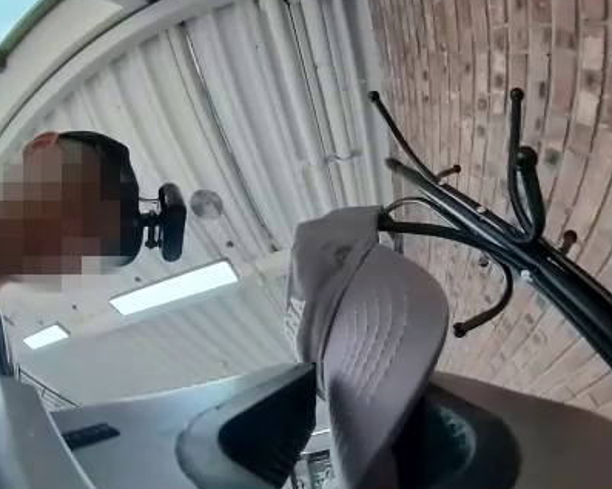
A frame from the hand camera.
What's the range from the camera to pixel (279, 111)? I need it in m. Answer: Looks like 1.43 metres.
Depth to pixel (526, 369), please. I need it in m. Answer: Roughly 0.52 metres from the viewpoint.
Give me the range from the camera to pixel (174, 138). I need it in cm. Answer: About 147 centimetres from the camera.
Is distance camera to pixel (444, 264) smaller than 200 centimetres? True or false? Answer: true
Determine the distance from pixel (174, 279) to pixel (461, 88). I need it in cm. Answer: They're about 192 centimetres apart.
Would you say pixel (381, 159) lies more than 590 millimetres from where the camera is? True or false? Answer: true
